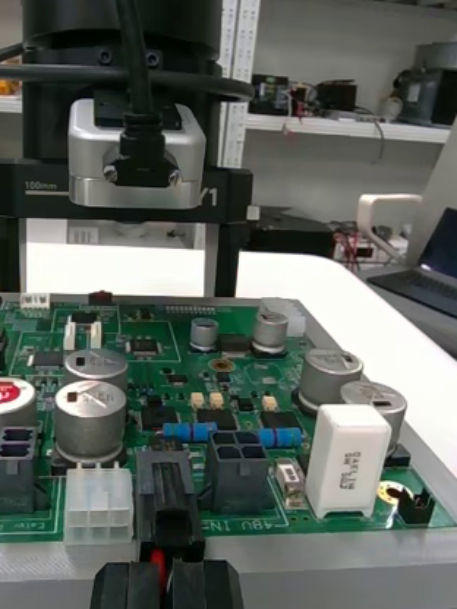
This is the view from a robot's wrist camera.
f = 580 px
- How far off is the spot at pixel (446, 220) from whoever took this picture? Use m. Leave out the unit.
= 1.79
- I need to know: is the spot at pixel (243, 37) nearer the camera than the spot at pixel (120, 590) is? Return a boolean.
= False
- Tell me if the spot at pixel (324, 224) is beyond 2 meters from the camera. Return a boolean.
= True
